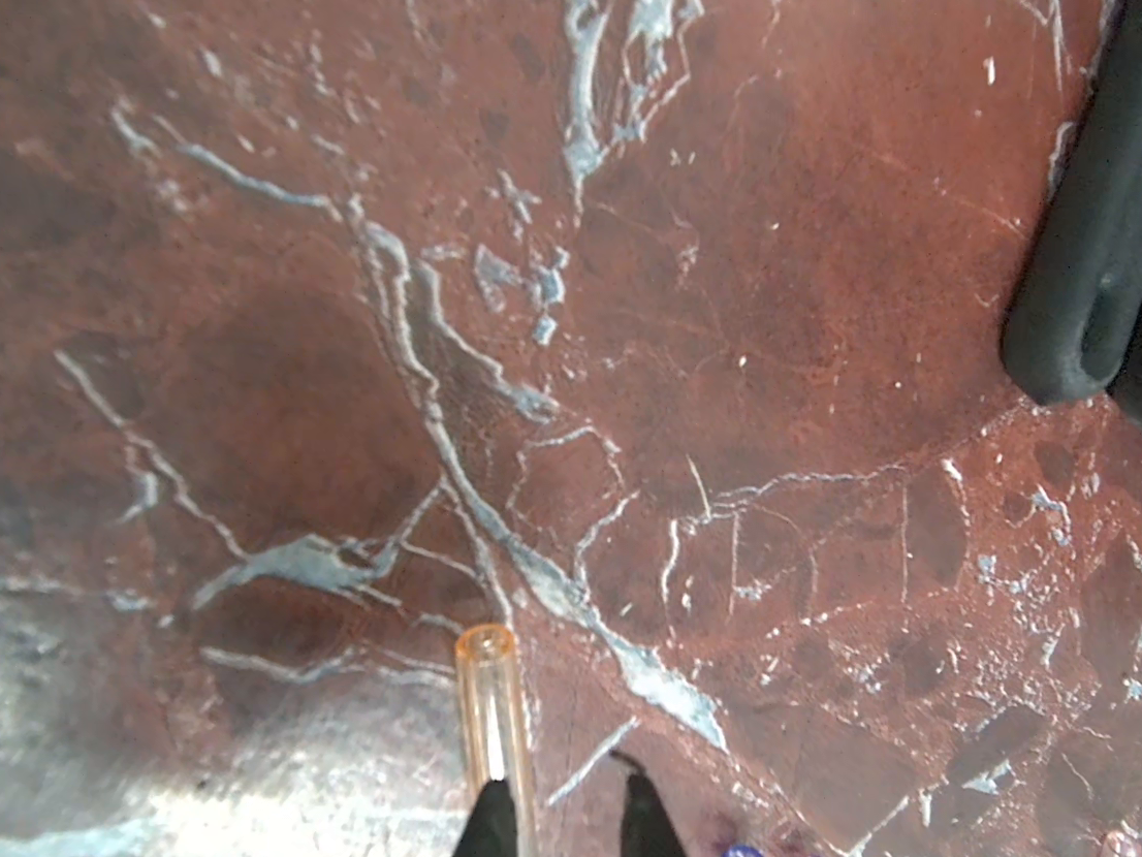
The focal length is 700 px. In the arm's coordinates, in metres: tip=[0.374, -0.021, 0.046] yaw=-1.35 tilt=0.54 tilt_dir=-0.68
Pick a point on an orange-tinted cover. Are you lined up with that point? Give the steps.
Orange-tinted cover: pixel (490, 707)
Spot straight below the gripper: (503, 711)
Error right in the image ≈ -0.002 m
Error up in the image ≈ 0.000 m
Image right, in the arm's axes = (cos(yaw), sin(yaw)) = (cos(-1.35), sin(-1.35)) = (0.219, -0.976)
Image up, in the arm's axes = (-sin(yaw), cos(yaw)) = (0.976, 0.219)
Move = error right * image right + error up * image up = -0.002 * (0.219, -0.976) + 0.000 * (0.976, 0.219) = (0.000, 0.002) m
Goal = tip + move = (0.374, -0.021) + (0.000, 0.002) = (0.374, -0.019) m
Length of the move = sqrt(0.000^2 + 0.002^2) = 0.002 m
Lined up (within 0.02 m)? 0.002 < 0.02, so yes
